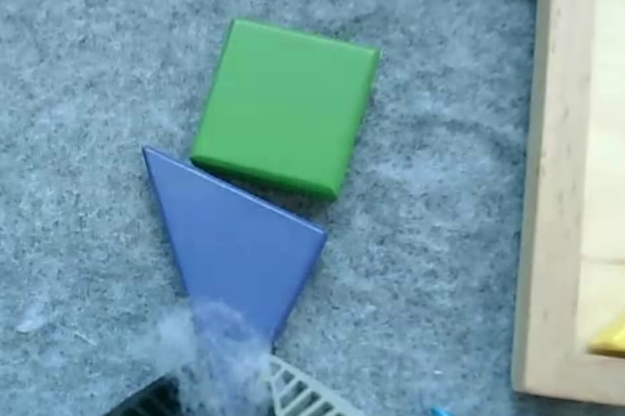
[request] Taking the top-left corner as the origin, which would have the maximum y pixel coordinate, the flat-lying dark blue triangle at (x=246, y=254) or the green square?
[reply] The flat-lying dark blue triangle
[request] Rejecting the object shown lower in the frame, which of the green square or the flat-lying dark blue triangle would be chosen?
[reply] The green square
